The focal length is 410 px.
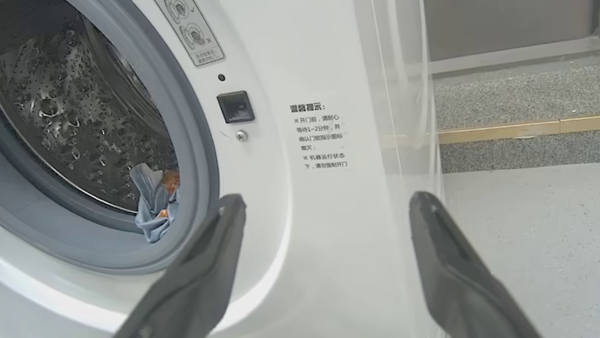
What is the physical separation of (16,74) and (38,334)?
0.337 meters

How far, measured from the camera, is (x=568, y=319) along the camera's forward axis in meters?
0.597

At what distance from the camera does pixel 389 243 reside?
0.982 feet

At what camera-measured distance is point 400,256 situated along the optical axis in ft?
1.004

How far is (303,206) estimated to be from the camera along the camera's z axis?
0.302 metres

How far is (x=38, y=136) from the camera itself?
520 millimetres

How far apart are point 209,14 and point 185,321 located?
223mm

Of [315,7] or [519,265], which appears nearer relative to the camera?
[315,7]

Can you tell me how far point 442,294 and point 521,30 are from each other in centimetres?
121.1

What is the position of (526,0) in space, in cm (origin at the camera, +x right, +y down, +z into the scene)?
(59.9, -44.5, 102.6)

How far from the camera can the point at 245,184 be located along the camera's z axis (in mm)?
332

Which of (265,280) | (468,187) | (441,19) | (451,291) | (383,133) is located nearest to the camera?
(451,291)

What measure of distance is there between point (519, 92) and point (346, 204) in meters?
0.887

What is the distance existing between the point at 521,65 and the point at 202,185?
1052 mm

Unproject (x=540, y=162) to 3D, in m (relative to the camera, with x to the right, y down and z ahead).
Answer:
(0.550, -0.014, 0.910)

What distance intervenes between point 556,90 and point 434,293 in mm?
1069

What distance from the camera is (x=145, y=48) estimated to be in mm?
284

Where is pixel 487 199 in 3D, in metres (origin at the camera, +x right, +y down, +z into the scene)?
(0.402, 0.066, 0.866)

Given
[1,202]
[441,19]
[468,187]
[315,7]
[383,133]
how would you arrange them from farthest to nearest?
[441,19]
[468,187]
[1,202]
[383,133]
[315,7]

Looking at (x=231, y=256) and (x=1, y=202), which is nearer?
(x=231, y=256)

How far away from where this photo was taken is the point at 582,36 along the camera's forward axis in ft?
3.392

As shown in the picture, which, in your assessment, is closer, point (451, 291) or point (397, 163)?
point (451, 291)

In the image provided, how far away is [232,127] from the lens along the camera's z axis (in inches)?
12.01
